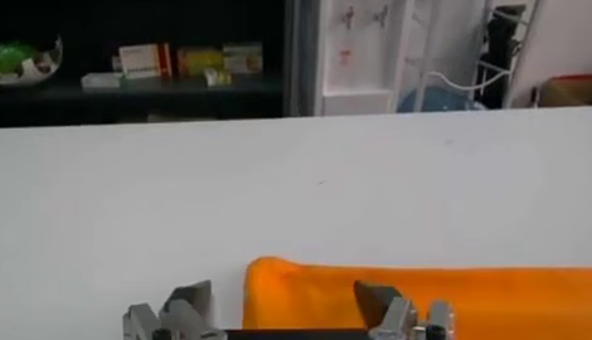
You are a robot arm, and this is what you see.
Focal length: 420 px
Judging by eye, the surface at (518, 24) is 160.8 centimeters from the camera.
The vector from the surface at (485, 223) to the surface at (518, 24) has a length of 159.4 centimeters.
Seen from the camera, the surface at (111, 49) lies at a depth of 154.5 centimeters.
Depth-wise, of the surface at (417, 173) and the surface at (286, 239), the nearer is the surface at (286, 239).
Relative to the camera, the surface at (485, 223) sits at a depth of 28.7 centimeters.
